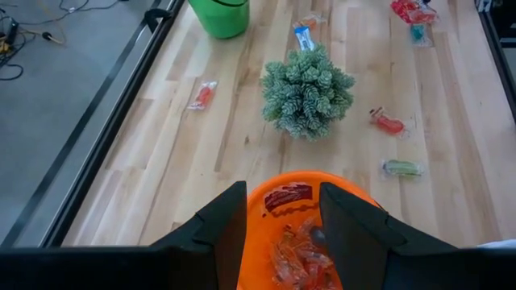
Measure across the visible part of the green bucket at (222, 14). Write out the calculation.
Actual size ≈ 11.2 cm
Edge pixels: (199, 19), (248, 19)
Size in the image = 248 − 199 = 49 px
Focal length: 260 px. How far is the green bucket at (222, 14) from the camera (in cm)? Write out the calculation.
Distance from the camera = focal length × actual size ÷ size in the image = 260 × 11.2 ÷ 49 = 59.4 cm
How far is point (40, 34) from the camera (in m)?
2.326
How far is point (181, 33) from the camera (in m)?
0.666
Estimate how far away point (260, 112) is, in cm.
51.2
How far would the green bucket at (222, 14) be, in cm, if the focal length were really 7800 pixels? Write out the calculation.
Distance from the camera = focal length × actual size ÷ size in the image = 7800 × 11.2 ÷ 49 = 1782.9 cm
